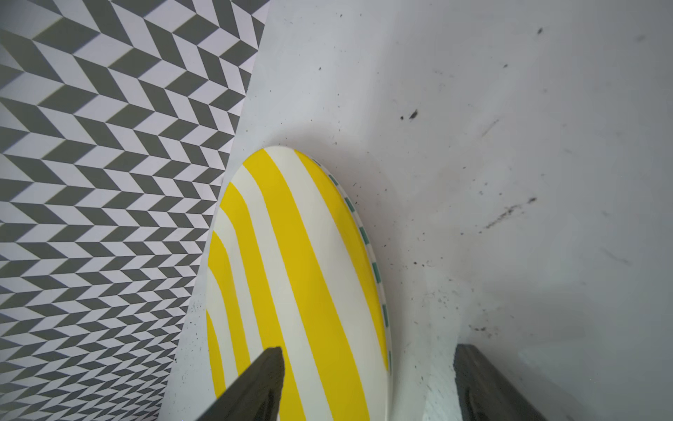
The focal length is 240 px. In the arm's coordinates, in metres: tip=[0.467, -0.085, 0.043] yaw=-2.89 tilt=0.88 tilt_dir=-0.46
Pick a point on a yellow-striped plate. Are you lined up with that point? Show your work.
Yellow-striped plate: pixel (292, 273)
Going straight down, the gripper lands at: (397, 330)
Offset right in the picture: about -0.068 m
Offset up in the picture: about 0.020 m
Picture right, in the arm's axes = (cos(yaw), sin(yaw)) = (cos(-2.89), sin(-2.89)) = (-0.969, -0.249)
Picture up, in the arm's axes = (-sin(yaw), cos(yaw)) = (0.249, -0.969)
Move = offset right * picture right + offset up * picture up = -0.068 * (-0.969, -0.249) + 0.020 * (0.249, -0.969) = (0.071, -0.002) m
New position = tip + move = (0.467, -0.085) + (0.071, -0.002) = (0.538, -0.087) m
Distance to move = sqrt(0.071^2 + (-0.002)^2) = 0.071 m
Lined up (within 0.02 m)? 0.071 >= 0.02, so no
